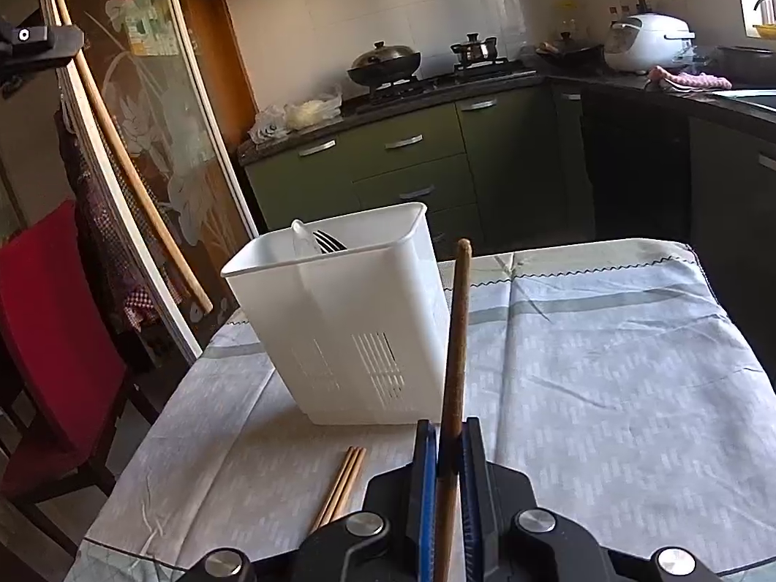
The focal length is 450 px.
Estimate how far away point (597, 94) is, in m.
1.234
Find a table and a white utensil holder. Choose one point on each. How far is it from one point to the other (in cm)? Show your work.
Table: pixel (627, 373), depth ≈ 34.0 cm
White utensil holder: pixel (364, 351), depth ≈ 30.4 cm
Offset across the image ≈ 20.3 cm
Depth offset = 34.0 − 30.4 = 3.6 cm
Straight-line distance = √(offset across the image² + depth offset²) = √(20.3² + 3.6²) = 20.6 cm
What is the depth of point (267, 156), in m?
1.585
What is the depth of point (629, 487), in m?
0.258
